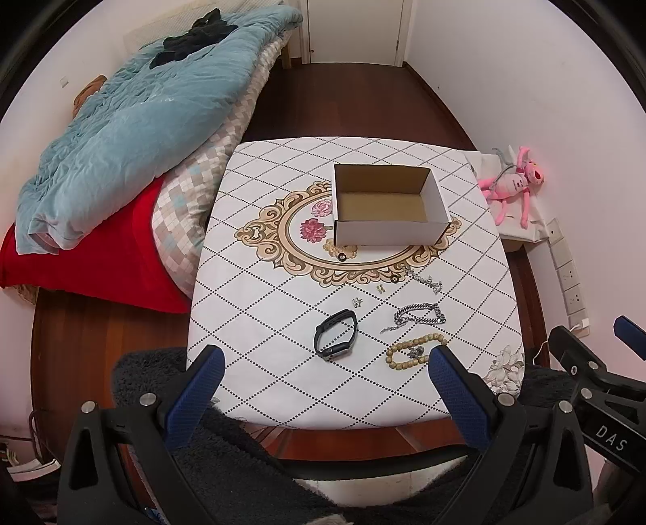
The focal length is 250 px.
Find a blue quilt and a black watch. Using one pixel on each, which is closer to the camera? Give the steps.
Blue quilt: at (146, 117), depth ≈ 34.1 cm
Black watch: at (339, 349), depth ≈ 30.3 cm
Comparison: 30.3 < 34.1
Closer: black watch
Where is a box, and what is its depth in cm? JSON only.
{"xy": [386, 204], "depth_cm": 42.4}
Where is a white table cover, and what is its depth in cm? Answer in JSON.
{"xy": [272, 276], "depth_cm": 37.6}
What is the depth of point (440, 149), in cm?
49.7
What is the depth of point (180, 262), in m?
0.418
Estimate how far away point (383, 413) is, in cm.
29.6
